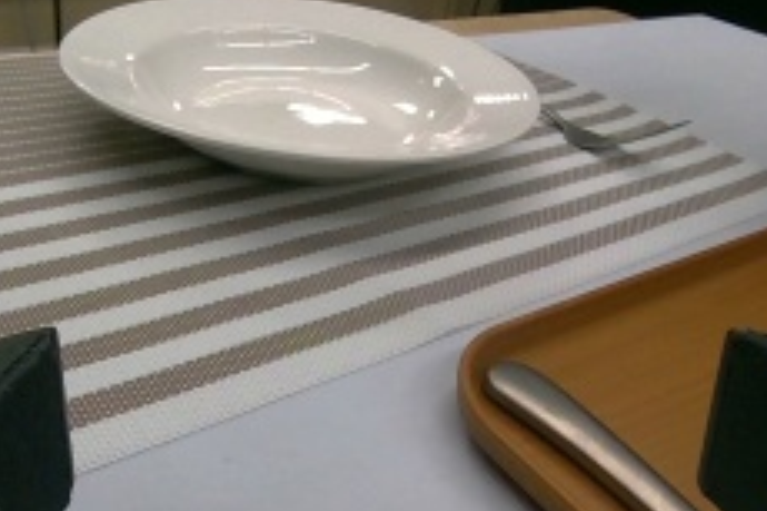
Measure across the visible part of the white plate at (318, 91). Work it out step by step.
Physical span ≈ 20.2 cm
Edge pixels: (61, 48), (528, 126)
Span in the image = √((528 − 61)² + (126 − 48)²) = 473 px
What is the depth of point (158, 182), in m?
0.296
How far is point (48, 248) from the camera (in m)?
0.250
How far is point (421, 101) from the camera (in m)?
0.363
